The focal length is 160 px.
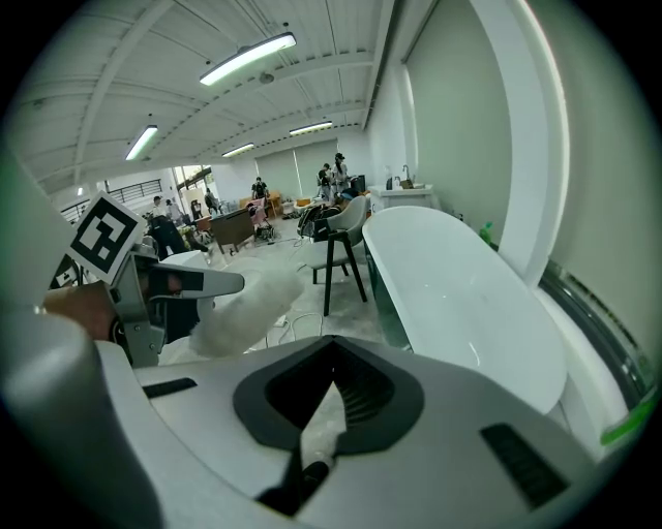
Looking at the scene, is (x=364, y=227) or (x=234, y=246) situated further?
(x=234, y=246)

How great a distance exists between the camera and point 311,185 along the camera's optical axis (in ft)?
15.720

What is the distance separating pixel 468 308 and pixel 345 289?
93.4 cm

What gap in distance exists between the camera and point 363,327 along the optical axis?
3.277 feet

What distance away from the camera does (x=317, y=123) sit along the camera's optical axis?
127.49 inches

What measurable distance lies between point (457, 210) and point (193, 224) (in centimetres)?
620.6

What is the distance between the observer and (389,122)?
188.5cm

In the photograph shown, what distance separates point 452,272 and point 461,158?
34.02 inches

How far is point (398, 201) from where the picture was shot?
1.239 m

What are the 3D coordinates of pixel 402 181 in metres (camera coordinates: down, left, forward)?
(-0.700, -0.609, 1.196)

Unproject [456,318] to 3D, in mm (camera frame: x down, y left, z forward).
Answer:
(313, -685, 700)

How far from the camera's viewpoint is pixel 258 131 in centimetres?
323.2

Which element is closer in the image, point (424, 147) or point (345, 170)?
point (424, 147)

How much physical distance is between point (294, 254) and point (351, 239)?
1.462 m

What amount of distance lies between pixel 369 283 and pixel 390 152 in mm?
2234

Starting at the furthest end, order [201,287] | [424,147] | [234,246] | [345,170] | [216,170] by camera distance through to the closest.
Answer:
[216,170] → [345,170] → [234,246] → [424,147] → [201,287]

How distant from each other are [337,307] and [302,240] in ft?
5.738

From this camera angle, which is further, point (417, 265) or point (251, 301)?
point (417, 265)

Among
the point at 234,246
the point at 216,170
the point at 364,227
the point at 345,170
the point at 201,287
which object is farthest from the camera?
the point at 216,170

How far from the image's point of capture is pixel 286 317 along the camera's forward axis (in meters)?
1.162

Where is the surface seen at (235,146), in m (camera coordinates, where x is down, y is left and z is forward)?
(-3.431, 2.862, 3.541)

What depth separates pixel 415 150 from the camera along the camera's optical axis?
1.535 metres

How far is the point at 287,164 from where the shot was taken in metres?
4.479
